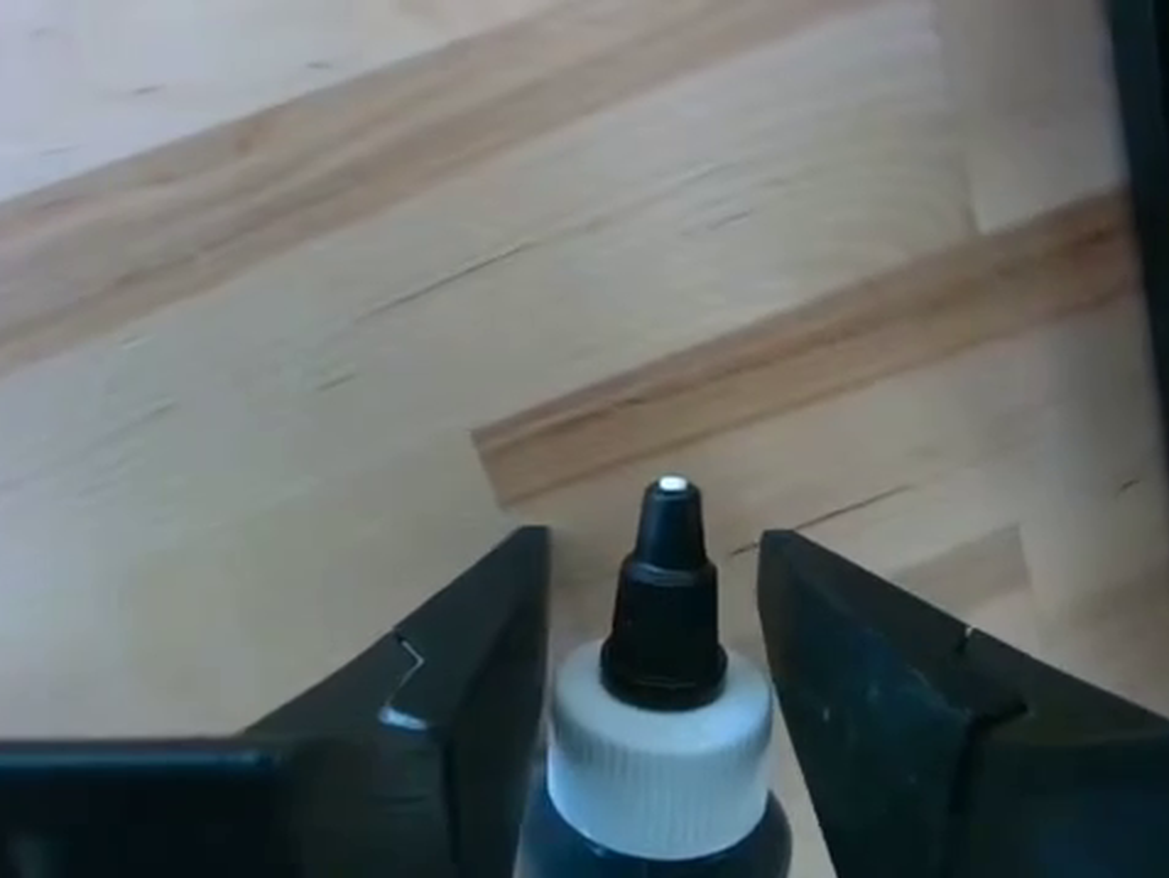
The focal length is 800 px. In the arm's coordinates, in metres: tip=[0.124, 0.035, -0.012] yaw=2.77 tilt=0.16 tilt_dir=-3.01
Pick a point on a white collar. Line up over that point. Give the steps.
White collar: pixel (660, 734)
Going straight down, the gripper lands at: (673, 574)
Gap right in the picture ≈ -0.006 m
Gap up in the picture ≈ -0.006 m
Picture right, in the arm's axes = (cos(yaw), sin(yaw)) = (cos(2.77), sin(2.77)) = (-0.932, 0.363)
Picture up, in the arm's axes = (-sin(yaw), cos(yaw)) = (-0.363, -0.932)
Move = gap right × picture right + gap up × picture up = -0.006 × (-0.932, 0.363) + (-0.006) × (-0.363, -0.932) = (0.008, 0.003) m
Goal = tip + move = (0.124, 0.035) + (0.008, 0.003) = (0.132, 0.038) m
Length of the move = √(0.008² + 0.003²) = 0.009 m
Lined up before the move (within 0.02 m)? 0.009 < 0.02, so yes
